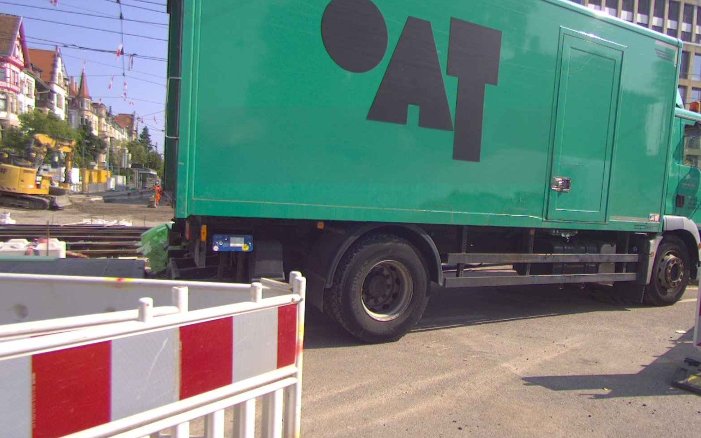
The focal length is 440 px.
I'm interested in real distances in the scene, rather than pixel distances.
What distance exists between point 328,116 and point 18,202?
1172 inches

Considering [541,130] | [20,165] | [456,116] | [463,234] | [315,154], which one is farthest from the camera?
[20,165]

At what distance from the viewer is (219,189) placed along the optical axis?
3.59 m

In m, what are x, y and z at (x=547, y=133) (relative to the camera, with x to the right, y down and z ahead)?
(2.25, -0.94, 5.00)

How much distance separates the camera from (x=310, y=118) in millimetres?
3845

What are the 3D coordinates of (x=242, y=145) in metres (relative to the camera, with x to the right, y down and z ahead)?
(-0.88, -0.58, 3.65)

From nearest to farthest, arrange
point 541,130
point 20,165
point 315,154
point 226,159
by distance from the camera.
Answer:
point 226,159
point 315,154
point 541,130
point 20,165

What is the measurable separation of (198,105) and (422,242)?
253 centimetres

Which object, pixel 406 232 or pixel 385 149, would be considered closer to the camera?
pixel 385 149

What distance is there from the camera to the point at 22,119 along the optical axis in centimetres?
5321

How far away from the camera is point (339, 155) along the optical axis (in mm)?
3965

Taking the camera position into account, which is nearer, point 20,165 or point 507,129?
point 507,129

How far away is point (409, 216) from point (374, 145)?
787 mm

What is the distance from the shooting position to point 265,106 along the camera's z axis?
12.0 ft

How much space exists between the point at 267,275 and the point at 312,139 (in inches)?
47.9

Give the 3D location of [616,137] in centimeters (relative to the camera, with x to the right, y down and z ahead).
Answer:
(335, -99, 550)

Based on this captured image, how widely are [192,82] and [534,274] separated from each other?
4.21 metres

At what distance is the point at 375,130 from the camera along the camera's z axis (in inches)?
161

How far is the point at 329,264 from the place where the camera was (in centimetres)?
401

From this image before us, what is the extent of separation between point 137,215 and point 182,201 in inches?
920

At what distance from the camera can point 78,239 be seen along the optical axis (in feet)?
34.1

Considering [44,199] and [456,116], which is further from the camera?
[44,199]

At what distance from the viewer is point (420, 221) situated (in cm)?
472
